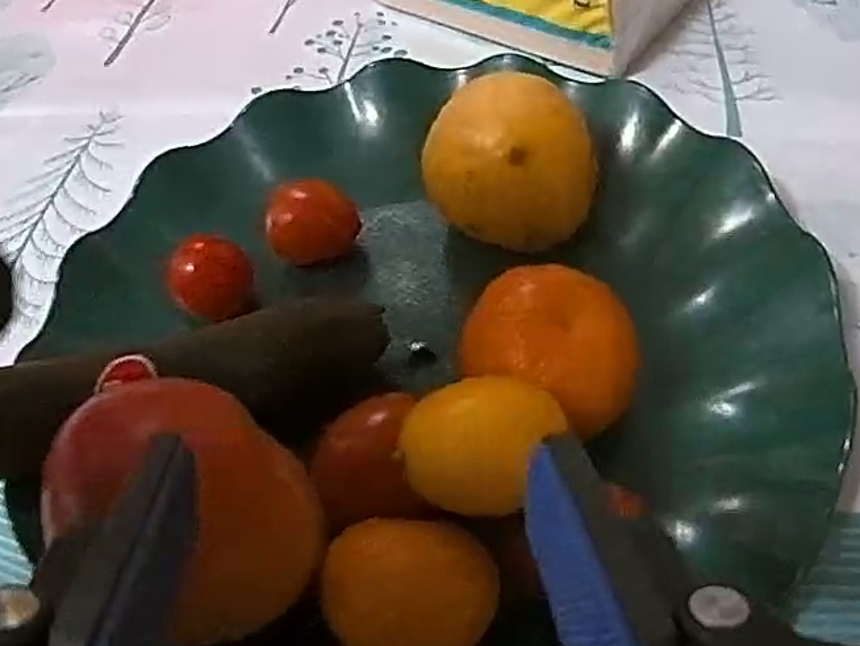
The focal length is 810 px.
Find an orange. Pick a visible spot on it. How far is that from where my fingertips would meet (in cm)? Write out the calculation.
Where the fingertips would meet: at (365, 463), depth ≈ 12.9 cm
Orange: at (550, 325), depth ≈ 19.0 cm
Ahead = object depth − fingertip depth = 19.0 − 12.9 = 6.1 cm
Right of the fingertips ≈ 4.5 cm
Down from the fingertips ≈ -1.6 cm
Straight-line distance = √(ahead² + right² + down²) = √(6.1² + 4.5² + (-1.6)²) = 7.7 cm
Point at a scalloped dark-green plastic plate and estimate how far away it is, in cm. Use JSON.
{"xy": [733, 438], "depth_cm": 18.9}
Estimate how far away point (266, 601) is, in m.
0.16
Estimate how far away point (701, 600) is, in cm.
7.7
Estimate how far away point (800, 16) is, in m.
0.32
